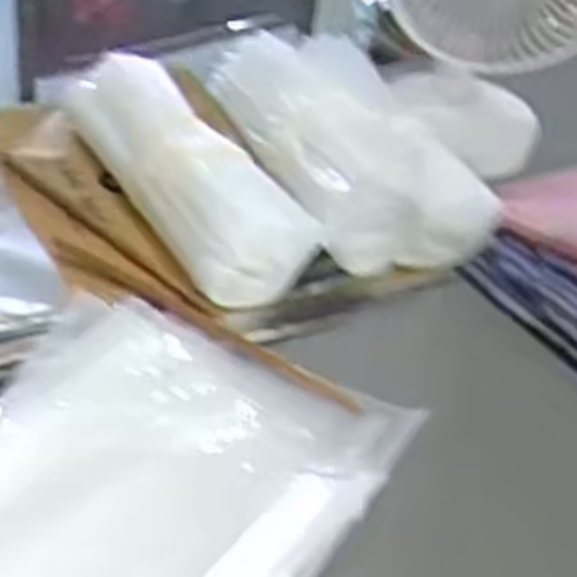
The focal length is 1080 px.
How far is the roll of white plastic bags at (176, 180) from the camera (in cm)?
73.0
